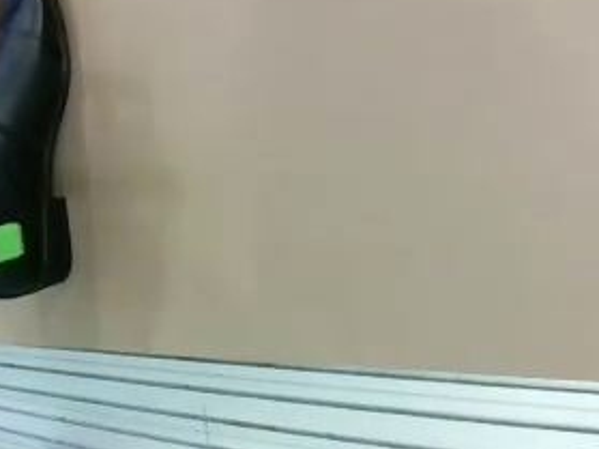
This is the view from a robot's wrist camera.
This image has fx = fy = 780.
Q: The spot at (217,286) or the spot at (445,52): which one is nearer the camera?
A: The spot at (445,52).
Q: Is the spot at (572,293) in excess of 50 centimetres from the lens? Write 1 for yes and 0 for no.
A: 0
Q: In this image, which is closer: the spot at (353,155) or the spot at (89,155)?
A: The spot at (353,155).
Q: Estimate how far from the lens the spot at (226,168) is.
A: About 52.0 centimetres.
